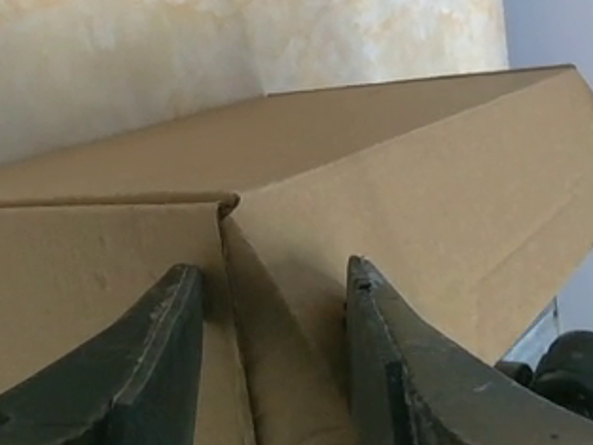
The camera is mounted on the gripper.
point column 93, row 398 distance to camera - 80 millimeters
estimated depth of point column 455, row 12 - 687 millimeters
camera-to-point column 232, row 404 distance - 146 millimeters
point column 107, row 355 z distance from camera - 95 millimeters
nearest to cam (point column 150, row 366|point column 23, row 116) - Point column 150, row 366
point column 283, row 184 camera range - 151 millimeters
